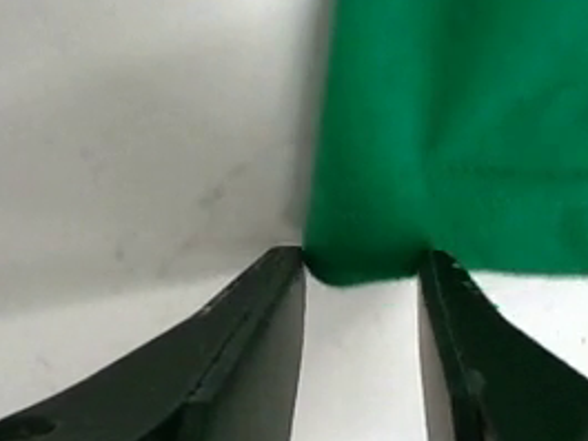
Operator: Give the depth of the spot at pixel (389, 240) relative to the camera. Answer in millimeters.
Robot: The spot at pixel (389, 240) sits about 153 mm away.
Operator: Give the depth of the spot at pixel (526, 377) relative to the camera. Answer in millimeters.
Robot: The spot at pixel (526, 377) sits about 87 mm away.
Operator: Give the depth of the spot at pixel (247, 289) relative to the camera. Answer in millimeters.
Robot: The spot at pixel (247, 289) sits about 124 mm away.
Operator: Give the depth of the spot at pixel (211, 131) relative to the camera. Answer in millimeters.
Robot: The spot at pixel (211, 131) sits about 139 mm away.
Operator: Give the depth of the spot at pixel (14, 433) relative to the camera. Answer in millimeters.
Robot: The spot at pixel (14, 433) sits about 76 mm away.
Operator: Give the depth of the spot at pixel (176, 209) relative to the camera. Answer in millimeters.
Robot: The spot at pixel (176, 209) sits about 148 mm away.
